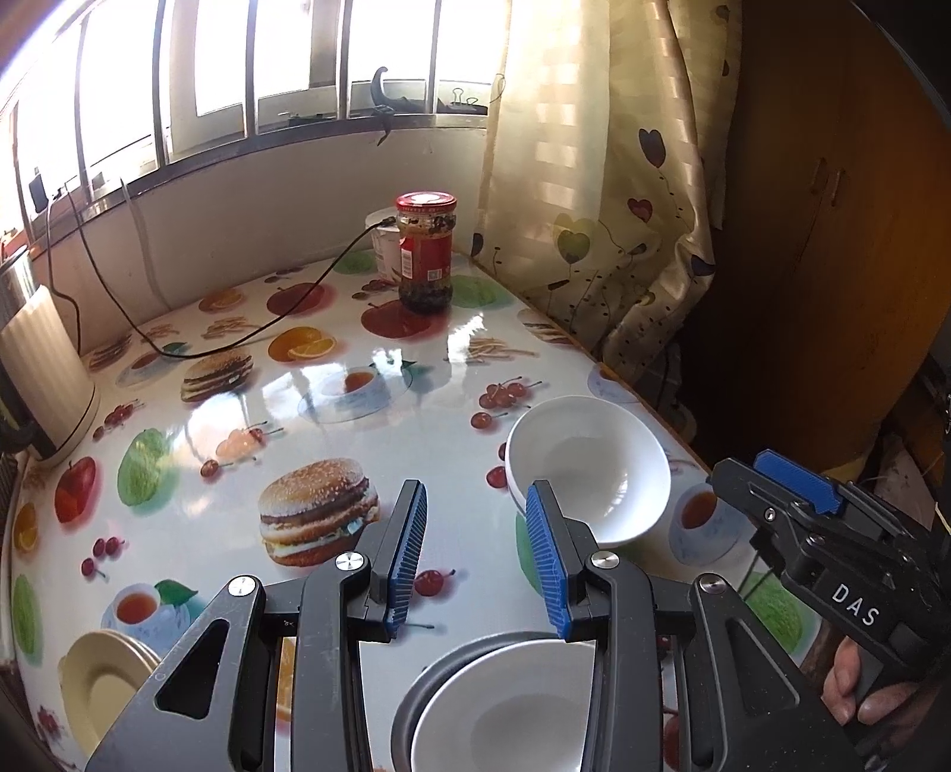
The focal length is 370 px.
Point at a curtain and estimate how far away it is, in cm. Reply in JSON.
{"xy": [601, 179], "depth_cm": 41.4}
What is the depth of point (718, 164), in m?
0.573
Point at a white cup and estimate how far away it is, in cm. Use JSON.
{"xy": [384, 244], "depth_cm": 42.1}
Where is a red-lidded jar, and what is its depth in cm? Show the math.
Position in the image: (425, 256)
Edge pixels: (399, 253), (452, 253)
Size in the image = 452 - 399 = 53 px
Physical size ~ 5.7 cm
Distance = focal length * physical size / size in the image = 370 * 5.7 / 53 = 39.8 cm
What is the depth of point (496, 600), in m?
0.207
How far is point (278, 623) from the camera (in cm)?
6.1
